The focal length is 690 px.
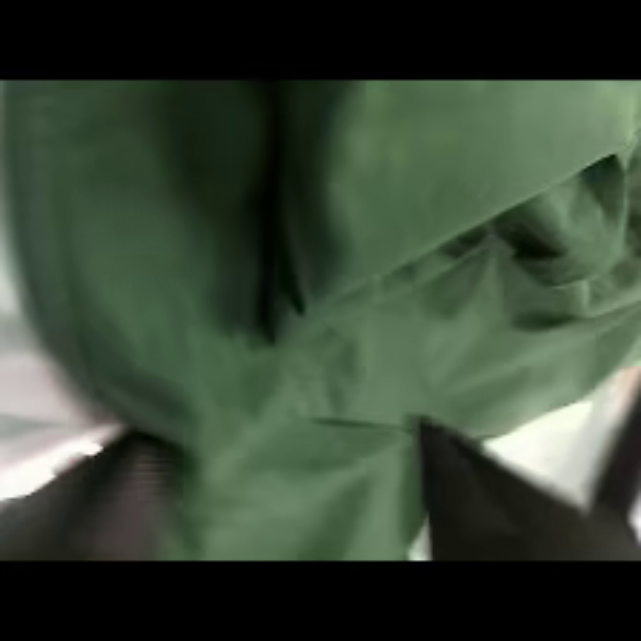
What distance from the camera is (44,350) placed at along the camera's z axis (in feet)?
0.444

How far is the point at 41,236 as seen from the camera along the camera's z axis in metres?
0.125

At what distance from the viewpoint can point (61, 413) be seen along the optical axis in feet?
0.474

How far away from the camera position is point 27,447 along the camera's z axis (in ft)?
0.465

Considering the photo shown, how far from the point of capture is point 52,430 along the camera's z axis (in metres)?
0.145

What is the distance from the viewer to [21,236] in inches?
4.83

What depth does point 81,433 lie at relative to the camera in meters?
0.150

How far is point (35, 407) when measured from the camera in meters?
0.140
